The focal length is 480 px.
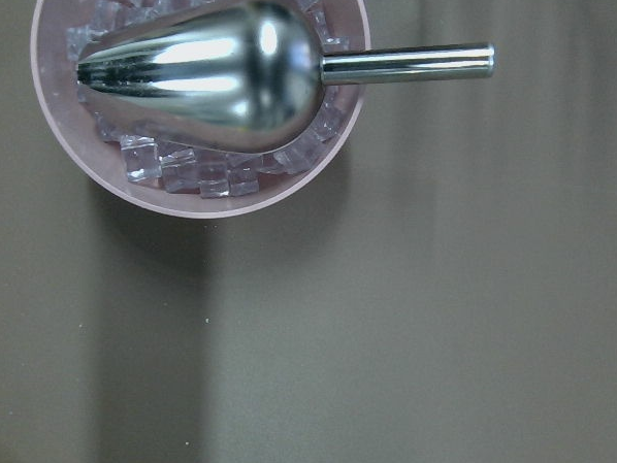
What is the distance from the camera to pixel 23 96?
37.0 centimetres

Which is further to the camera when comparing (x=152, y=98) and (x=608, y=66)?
(x=608, y=66)

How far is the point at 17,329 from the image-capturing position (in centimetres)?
37.2

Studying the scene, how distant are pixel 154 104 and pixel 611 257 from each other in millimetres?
372

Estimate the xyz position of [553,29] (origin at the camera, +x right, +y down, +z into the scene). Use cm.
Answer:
(20.0, -16.6, 38.9)

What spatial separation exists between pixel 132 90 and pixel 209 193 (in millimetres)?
83

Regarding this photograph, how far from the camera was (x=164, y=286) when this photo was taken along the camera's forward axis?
1.238 feet

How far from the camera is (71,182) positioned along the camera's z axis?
37.3 centimetres

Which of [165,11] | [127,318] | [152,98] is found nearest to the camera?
[152,98]

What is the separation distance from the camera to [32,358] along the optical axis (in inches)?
14.69

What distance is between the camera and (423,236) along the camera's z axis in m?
0.386

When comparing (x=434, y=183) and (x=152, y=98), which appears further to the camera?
(x=434, y=183)

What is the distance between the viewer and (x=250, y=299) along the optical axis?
1.248 ft

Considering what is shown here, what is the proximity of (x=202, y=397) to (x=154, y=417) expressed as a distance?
4.1 centimetres

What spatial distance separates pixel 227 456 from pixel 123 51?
12.07 inches

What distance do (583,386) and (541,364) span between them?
41mm

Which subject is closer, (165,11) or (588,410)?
(165,11)

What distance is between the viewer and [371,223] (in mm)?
384

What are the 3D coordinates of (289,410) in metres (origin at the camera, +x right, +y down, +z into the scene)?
(-0.015, 0.144, 0.383)

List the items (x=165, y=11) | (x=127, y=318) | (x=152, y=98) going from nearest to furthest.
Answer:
(x=152, y=98) → (x=165, y=11) → (x=127, y=318)

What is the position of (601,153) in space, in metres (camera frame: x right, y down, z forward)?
(0.241, -0.065, 0.392)

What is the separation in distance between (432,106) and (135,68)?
0.227 m

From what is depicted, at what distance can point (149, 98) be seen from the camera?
11.14 inches
